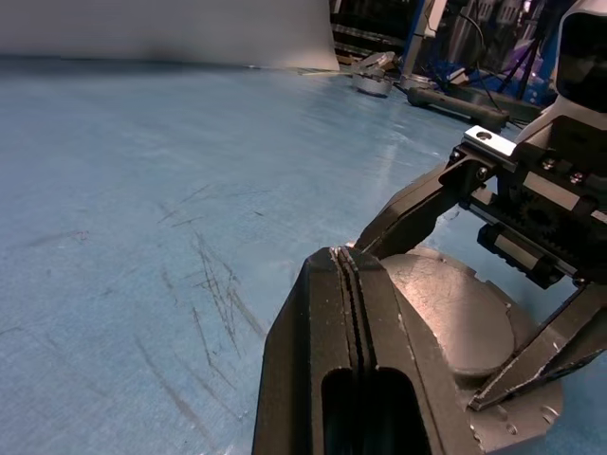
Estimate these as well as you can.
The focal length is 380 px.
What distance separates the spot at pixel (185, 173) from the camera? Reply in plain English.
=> The z-distance from the camera to the spot at pixel (185, 173) is 10.3 inches.
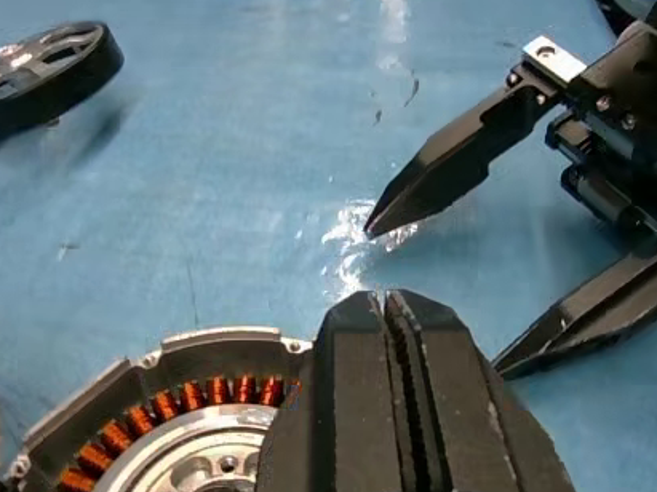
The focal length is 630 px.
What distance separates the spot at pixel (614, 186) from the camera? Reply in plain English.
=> The z-distance from the camera to the spot at pixel (614, 186) is 7.4 inches.
